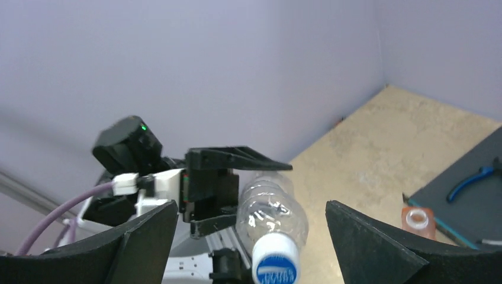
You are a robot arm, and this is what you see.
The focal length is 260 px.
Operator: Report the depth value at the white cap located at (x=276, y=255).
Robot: 6.2 in
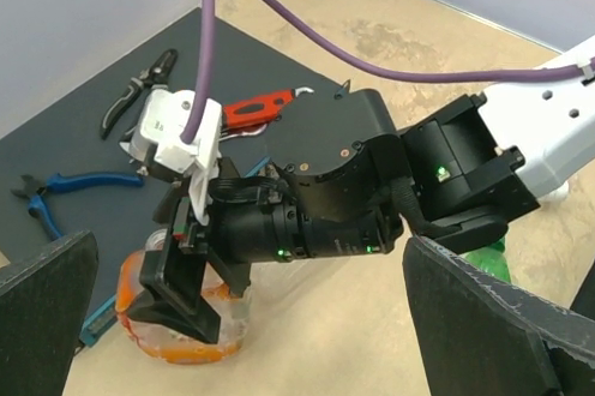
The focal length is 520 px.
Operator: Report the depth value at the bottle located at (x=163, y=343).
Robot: 19.1 in
